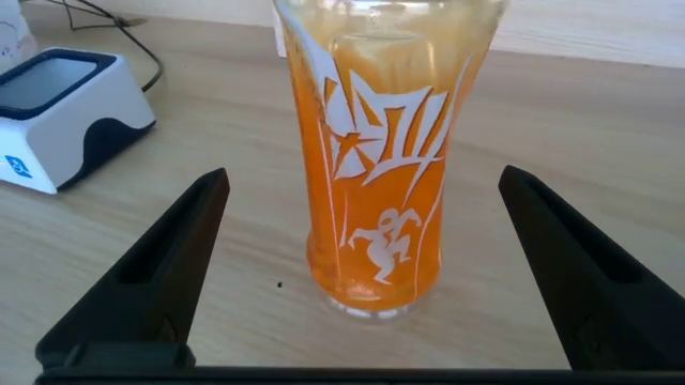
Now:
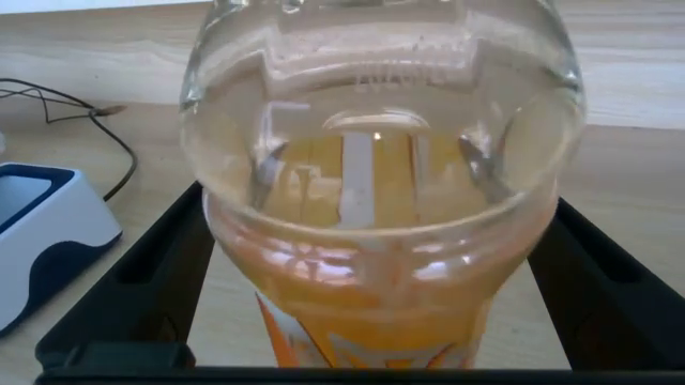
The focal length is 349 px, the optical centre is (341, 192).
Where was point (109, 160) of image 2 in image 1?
[136, 66]
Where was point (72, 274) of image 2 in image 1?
[115, 149]
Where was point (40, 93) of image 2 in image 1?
[63, 0]
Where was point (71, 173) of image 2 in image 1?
[113, 58]
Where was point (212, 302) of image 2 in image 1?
[236, 177]
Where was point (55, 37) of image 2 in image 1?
out of view
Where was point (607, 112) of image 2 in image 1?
[616, 48]
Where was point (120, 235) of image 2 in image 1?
[154, 124]
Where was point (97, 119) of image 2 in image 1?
[124, 28]
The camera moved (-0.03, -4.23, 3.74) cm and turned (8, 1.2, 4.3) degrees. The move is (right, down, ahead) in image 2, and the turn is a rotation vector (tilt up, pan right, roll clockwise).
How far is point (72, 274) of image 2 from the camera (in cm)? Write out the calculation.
Match in image 1: (115, 149)
Lens distortion: small
Corrected for the turn = (115, 149) rotated by (-8, -1.2, -4.3) degrees = (105, 215)
Disparity in y = 215 − 274 = -59 px
Pixels from centre = 215 − 192 = 23 px
Depth = (focal length × move down − pixels from centre × move ahead) / disparity = (349 × (-4.23) − 23 × 3.74) / (-59) = (-1476.27 − 86.02) / (-59) = -1562.29 / (-59) = 26.5 cm
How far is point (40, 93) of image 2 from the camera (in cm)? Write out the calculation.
Match in image 1: (63, 0)
Lens distortion: small
Corrected for the turn = (63, 0) rotated by (-8, -1.2, -4.3) degrees = (57, 77)
Disparity in x = 57 − 40 = 17 px
Pixels from centre = 57 − 341 = -284 px
Depth = (focal length × move right − pixels from centre × move ahead) / disparity = (349 × (-0.03) − (-284) × 3.74) / 17 = (-10.47 − (-1062.16)) / 17 = 1051.69 / 17 = 61.9 cm
